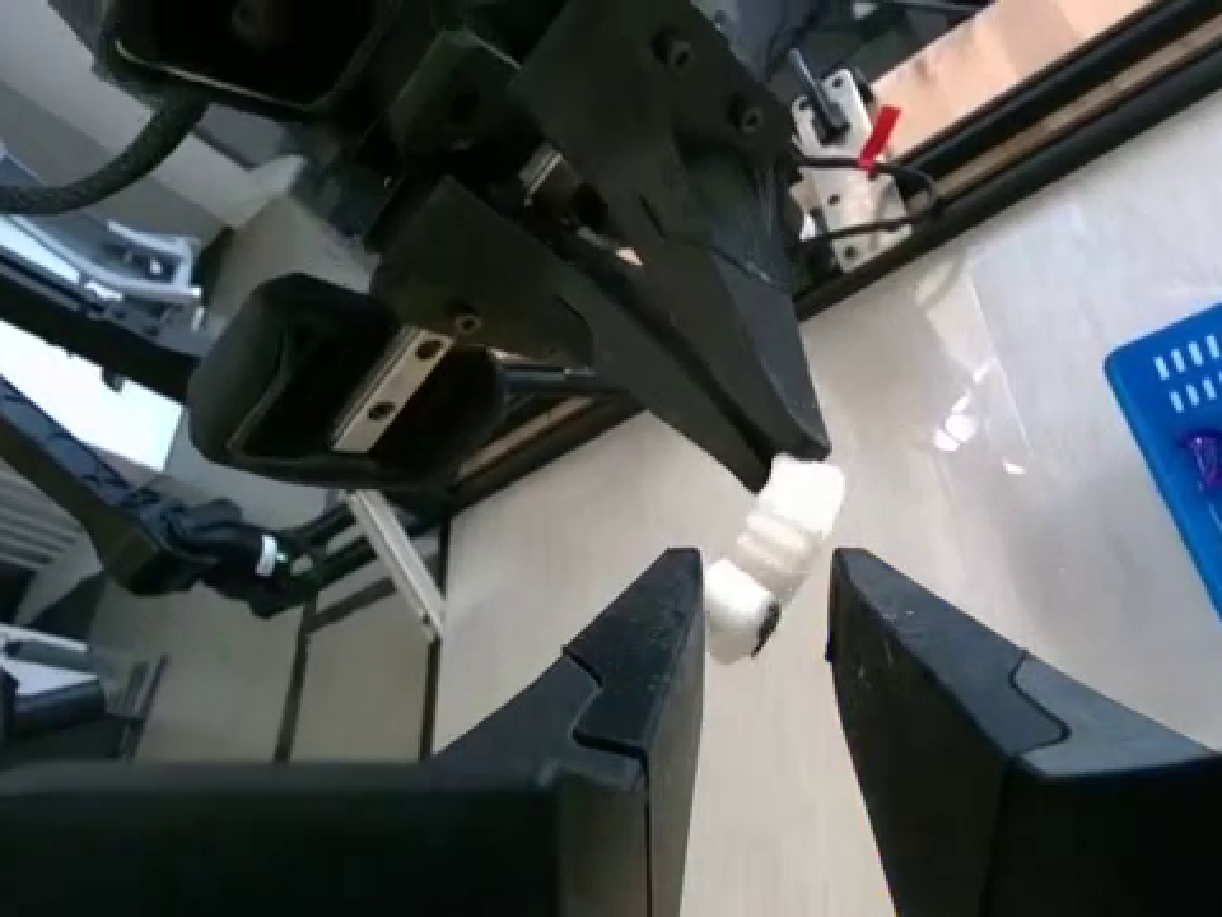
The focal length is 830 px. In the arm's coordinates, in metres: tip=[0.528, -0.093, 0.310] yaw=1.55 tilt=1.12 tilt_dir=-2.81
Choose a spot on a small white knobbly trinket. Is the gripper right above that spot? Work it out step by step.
Small white knobbly trinket: pixel (759, 566)
Spot straight below the gripper: (785, 594)
Error right in the image ≈ -0.003 m
Error up in the image ≈ 0.005 m
Image right, in the arm's axes = (cos(yaw), sin(yaw)) = (cos(1.55), sin(1.55)) = (0.021, 1.000)
Image up, in the arm's axes = (-sin(yaw), cos(yaw)) = (-1.000, 0.021)
Move = error right × image right + error up × image up = -0.003 × (0.021, 1.000) + 0.005 × (-1.000, 0.021) = (-0.005, -0.003) m
Goal = tip + move = (0.528, -0.093) + (-0.005, -0.003) = (0.523, -0.096) m
Distance to move = √((-0.005)² + (-0.003)²) = 0.006 m
Lined up (within 0.02 m)? 0.006 < 0.02, so yes
